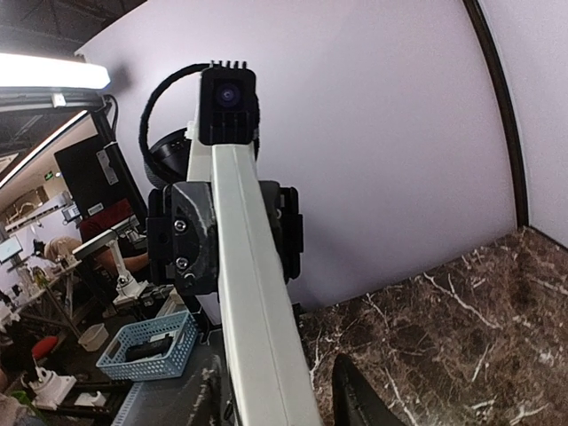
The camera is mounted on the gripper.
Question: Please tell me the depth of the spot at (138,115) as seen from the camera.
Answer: 27.4 in, roughly.

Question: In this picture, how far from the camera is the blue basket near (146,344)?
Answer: About 33.5 in from the camera.

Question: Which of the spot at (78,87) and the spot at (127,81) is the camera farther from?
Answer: The spot at (127,81) is further.

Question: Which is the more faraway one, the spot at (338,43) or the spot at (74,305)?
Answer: The more distant is the spot at (74,305).

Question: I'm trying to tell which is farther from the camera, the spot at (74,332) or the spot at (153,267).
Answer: The spot at (74,332) is further away.

